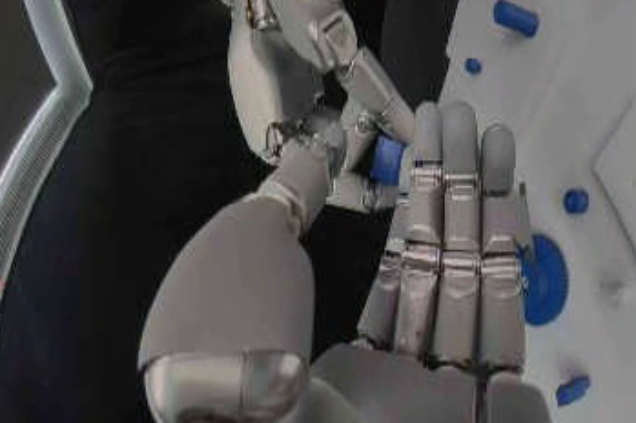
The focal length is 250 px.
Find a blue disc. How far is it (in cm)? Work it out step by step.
Location: (545, 294)
Edges: (545, 236), (545, 323)
Apparent span = 323 - 236 = 87 px
True span: about 5.7 cm
Distance = focal length * true span / apparent span = 250 * 5.7 / 87 = 16.4 cm
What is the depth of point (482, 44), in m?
0.21
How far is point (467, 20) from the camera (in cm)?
23.2
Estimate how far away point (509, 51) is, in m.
0.18
